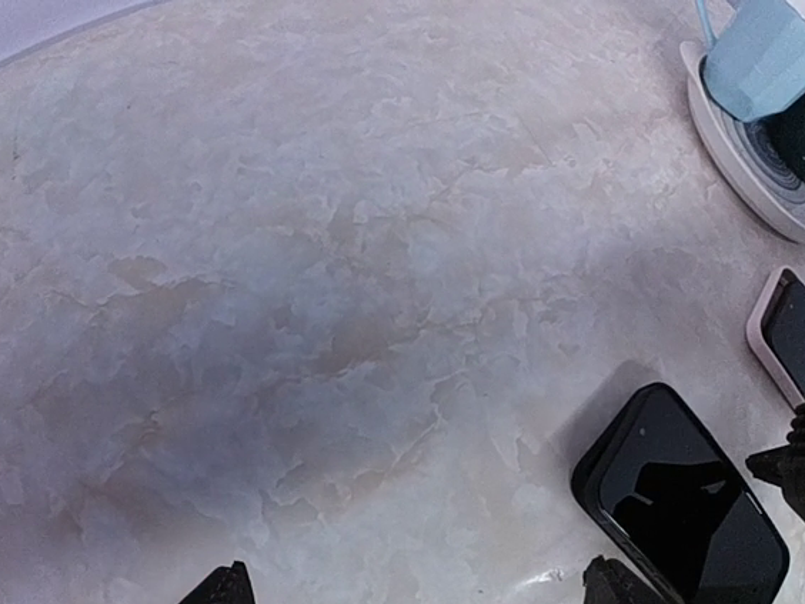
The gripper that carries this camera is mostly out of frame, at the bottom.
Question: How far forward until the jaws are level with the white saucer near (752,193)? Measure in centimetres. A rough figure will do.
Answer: 23cm

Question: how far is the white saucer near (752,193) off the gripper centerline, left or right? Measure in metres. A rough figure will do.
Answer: right by 0.23m

